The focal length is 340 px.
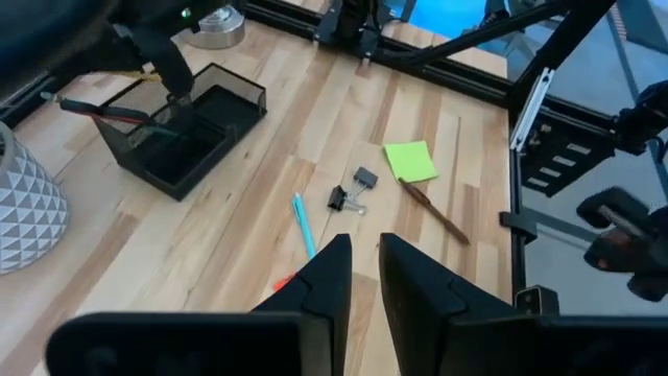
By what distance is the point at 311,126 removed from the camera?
0.563 m

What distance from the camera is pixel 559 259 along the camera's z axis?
1595mm

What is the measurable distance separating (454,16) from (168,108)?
9.029ft

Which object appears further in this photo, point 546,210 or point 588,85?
point 588,85

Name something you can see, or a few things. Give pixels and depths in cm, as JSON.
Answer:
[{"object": "red-handled scissors", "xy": [110, 112], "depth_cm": 34.5}]

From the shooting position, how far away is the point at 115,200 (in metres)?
0.430

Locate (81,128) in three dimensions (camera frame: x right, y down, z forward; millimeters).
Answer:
(-364, -89, 478)

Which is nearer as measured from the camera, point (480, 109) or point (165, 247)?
point (165, 247)

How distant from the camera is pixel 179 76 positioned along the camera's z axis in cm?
31.5

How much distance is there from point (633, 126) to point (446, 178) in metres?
0.437

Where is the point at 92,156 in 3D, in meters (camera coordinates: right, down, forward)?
(-0.334, -0.048, 0.458)

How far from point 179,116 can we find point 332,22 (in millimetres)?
396

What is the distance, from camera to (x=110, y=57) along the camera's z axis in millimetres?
317

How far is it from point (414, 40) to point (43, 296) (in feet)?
2.545

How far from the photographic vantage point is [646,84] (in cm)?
277.7

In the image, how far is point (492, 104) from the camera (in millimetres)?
697

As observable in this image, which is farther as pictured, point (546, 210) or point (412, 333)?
point (546, 210)

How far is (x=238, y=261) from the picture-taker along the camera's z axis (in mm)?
418
